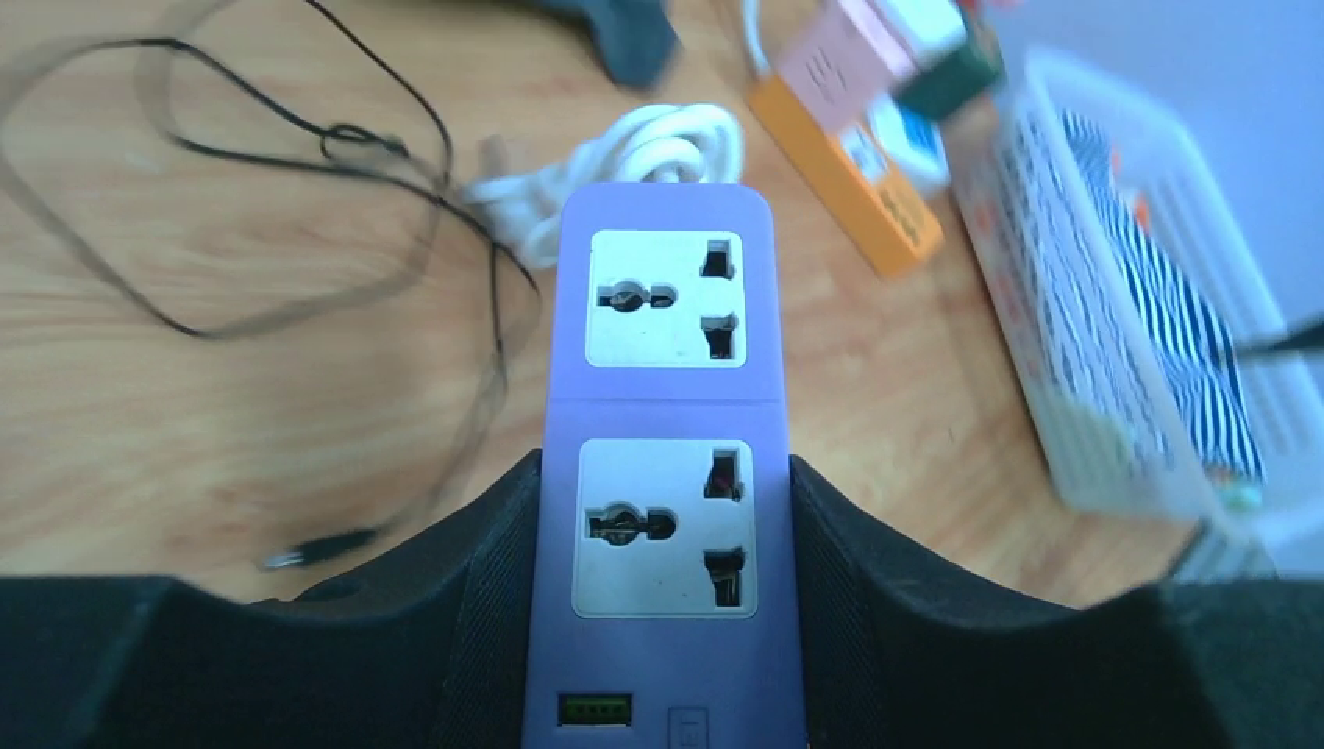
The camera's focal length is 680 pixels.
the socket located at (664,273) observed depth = 5.7 in
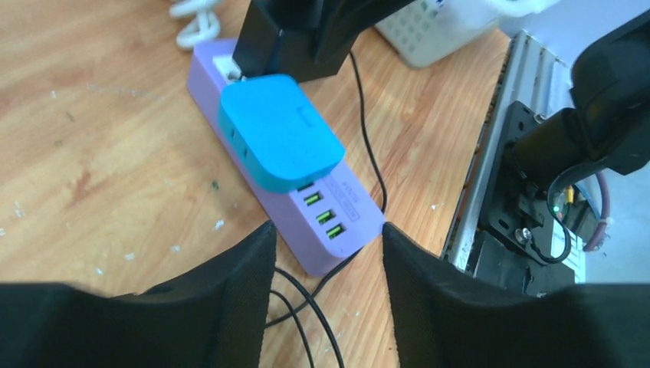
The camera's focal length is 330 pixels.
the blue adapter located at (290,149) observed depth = 6.8 in
